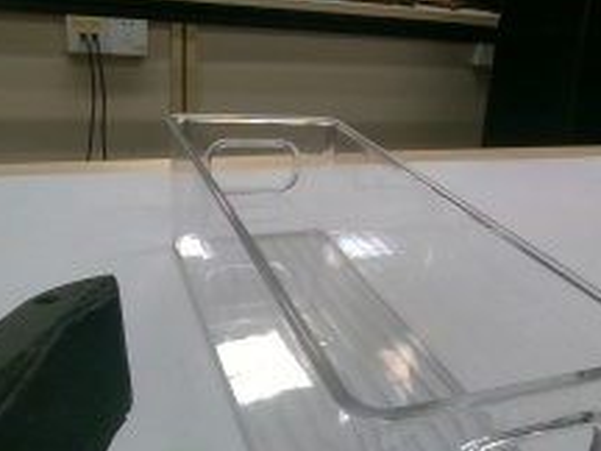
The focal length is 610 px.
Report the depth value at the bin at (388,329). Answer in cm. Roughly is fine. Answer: 29 centimeters.
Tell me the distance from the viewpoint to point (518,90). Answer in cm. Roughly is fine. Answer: It's 154 centimeters away.
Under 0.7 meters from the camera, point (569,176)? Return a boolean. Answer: True
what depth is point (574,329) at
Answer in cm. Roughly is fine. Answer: It's 18 centimeters away.
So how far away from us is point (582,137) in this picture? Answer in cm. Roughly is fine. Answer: Looks like 161 centimeters.
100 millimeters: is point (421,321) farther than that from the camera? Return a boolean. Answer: True
